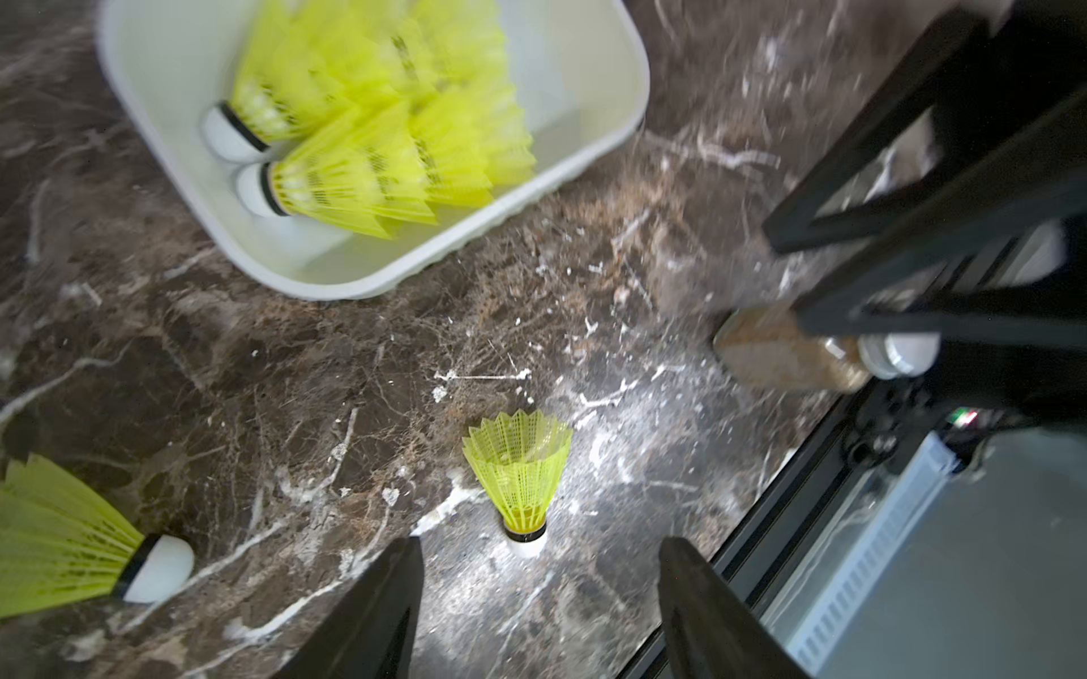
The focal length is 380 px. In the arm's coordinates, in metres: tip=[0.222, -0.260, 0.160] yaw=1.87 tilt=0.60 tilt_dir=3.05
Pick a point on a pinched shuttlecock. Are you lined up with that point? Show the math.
Pinched shuttlecock: at (526, 470)
Spot straight below the gripper: (480, 449)
Offset right in the picture ~ 0.024 m
Offset up in the picture ~ -0.010 m
Picture right, in the arm's axes = (cos(yaw), sin(yaw)) = (cos(1.87), sin(1.87)) = (-0.295, 0.956)
Picture up, in the arm's axes = (-sin(yaw), cos(yaw)) = (-0.956, -0.295)
Move = offset right * picture right + offset up * picture up = 0.024 * (-0.295, 0.956) + (-0.010) * (-0.956, -0.295) = (0.002, 0.026) m
Goal = tip + move = (0.222, -0.260) + (0.002, 0.026) = (0.224, -0.234) m
Distance to move = sqrt(0.002**2 + 0.026**2) = 0.026 m
Lined up (within 0.02 m)? 0.026 >= 0.02, so no
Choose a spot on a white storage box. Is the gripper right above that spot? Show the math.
White storage box: at (171, 46)
Spot straight below the gripper: (480, 449)
Offset right in the picture ~ -0.149 m
Offset up in the picture ~ 0.188 m
Picture right, in the arm's axes = (cos(yaw), sin(yaw)) = (cos(1.87), sin(1.87)) = (-0.295, 0.956)
Picture up, in the arm's axes = (-sin(yaw), cos(yaw)) = (-0.956, -0.295)
Move = offset right * picture right + offset up * picture up = -0.149 * (-0.295, 0.956) + 0.188 * (-0.956, -0.295) = (-0.136, -0.198) m
Goal = tip + move = (0.222, -0.260) + (-0.136, -0.198) = (0.086, -0.458) m
Distance to move = sqrt((-0.136)**2 + (-0.198)**2) = 0.240 m
Lined up (within 0.02 m)? 0.240 >= 0.02, so no
